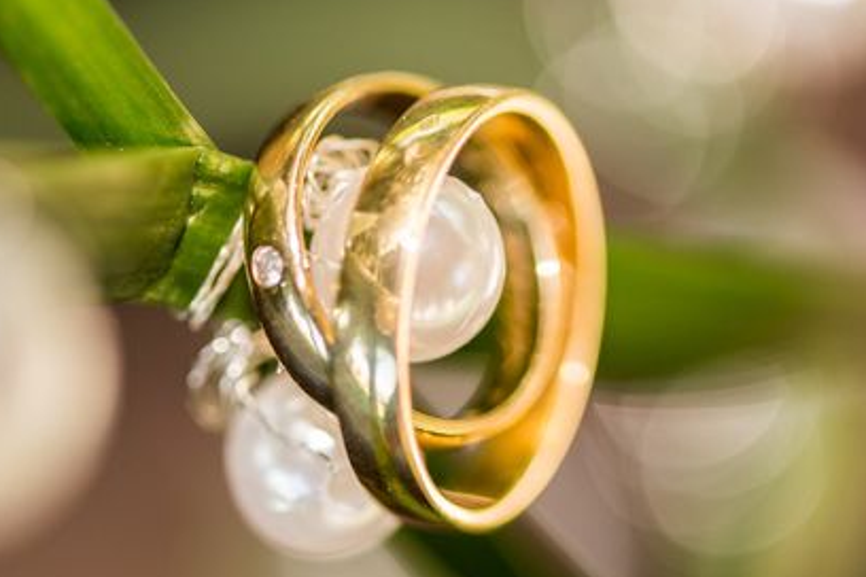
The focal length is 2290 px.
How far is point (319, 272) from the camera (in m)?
0.107
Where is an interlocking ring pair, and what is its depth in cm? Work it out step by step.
Pixel: (385, 276)
Edges: (397, 73), (478, 531)
Apparent span = sqrt((478 - 397)**2 + (531 - 73)**2) = 465 px
Real span ~ 2.2 cm
Distance from the camera = focal length * real span / apparent span = 2290 * 2.2 / 465 = 10.8 cm
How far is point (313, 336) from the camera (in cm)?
10.5
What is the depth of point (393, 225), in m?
0.102
